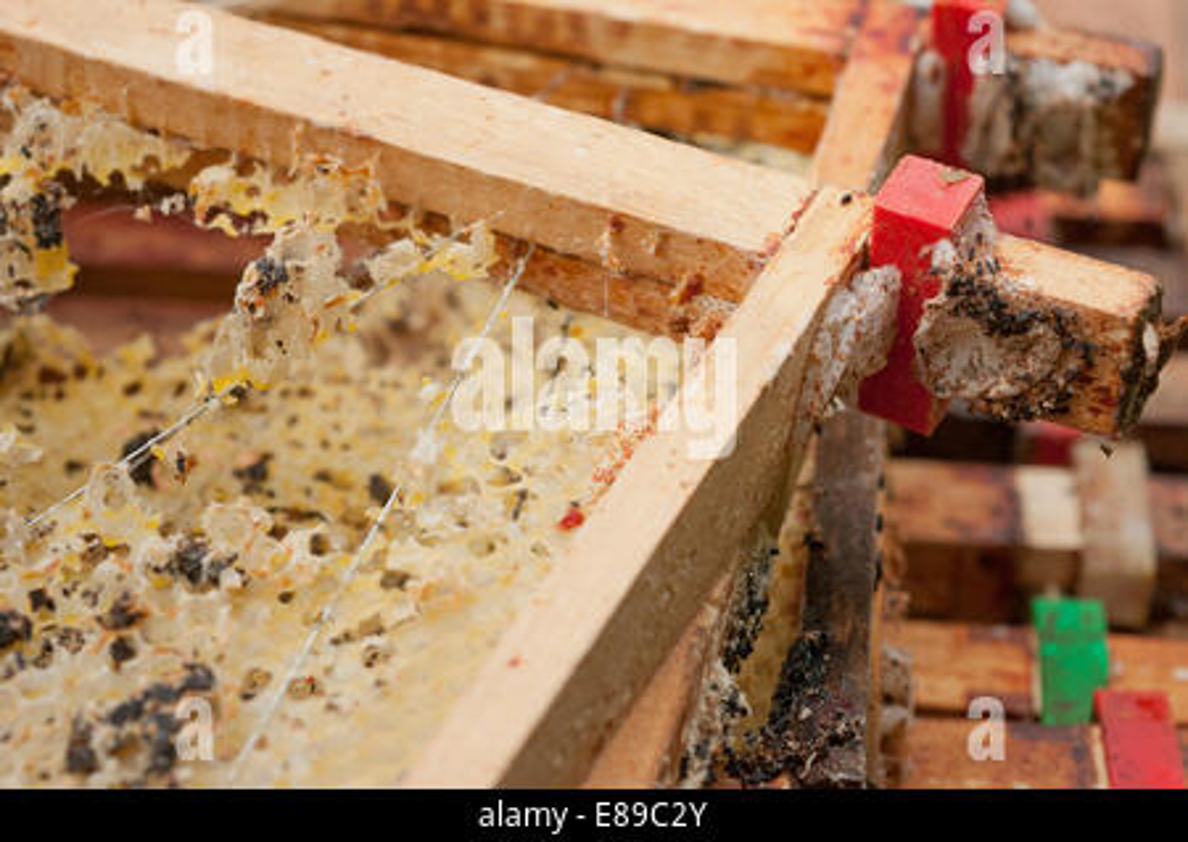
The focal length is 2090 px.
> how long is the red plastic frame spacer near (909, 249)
Approx. 40 mm
